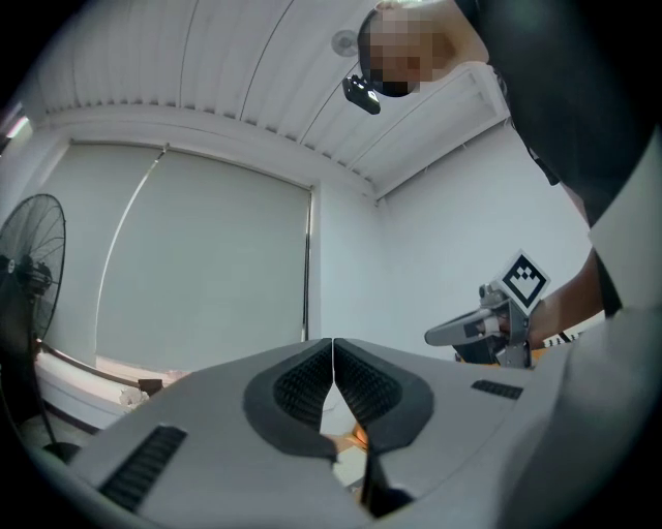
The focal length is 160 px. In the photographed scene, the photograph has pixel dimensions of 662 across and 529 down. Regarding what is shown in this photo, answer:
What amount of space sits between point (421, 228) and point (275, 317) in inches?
69.82

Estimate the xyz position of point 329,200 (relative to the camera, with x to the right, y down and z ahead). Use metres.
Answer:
(-0.006, -0.682, 1.605)

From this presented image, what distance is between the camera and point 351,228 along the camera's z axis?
1681mm

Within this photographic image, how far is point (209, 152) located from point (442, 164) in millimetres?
2569

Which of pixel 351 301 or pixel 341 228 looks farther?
pixel 341 228

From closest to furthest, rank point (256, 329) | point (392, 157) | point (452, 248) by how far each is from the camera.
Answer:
point (256, 329), point (452, 248), point (392, 157)

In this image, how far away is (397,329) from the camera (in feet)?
5.357

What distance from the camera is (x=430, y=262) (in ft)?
4.870

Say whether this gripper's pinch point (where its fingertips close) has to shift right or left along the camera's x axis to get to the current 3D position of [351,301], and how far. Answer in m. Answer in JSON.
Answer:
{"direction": "right", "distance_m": 0.189}

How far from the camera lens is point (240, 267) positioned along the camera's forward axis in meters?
1.143

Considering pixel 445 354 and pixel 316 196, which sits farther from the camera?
pixel 316 196

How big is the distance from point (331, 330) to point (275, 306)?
50.2cm

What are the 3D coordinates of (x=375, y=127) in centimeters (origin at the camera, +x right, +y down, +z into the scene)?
(47.4, -141.2, 126.8)

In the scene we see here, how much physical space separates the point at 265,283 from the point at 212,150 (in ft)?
4.657

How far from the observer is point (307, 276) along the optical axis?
1.466 m

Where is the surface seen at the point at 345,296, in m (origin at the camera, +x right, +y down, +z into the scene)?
(0.146, 0.292, 1.403)

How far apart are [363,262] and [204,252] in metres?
1.473

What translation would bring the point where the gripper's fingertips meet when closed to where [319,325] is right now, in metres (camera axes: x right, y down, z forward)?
(-0.094, 0.439, 1.080)

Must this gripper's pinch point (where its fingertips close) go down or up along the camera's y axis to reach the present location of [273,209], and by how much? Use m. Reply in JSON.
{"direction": "up", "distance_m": 0.595}

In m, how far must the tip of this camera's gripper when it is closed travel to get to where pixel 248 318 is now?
1.218

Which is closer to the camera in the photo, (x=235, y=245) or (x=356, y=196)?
(x=235, y=245)

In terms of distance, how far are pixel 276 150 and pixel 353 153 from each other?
0.866m

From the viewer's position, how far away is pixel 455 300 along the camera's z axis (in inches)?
47.78

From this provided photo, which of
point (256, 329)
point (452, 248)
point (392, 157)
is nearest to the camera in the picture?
point (256, 329)

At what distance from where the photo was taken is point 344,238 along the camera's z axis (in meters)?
1.584

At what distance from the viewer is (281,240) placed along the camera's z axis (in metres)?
1.413

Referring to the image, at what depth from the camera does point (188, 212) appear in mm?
973
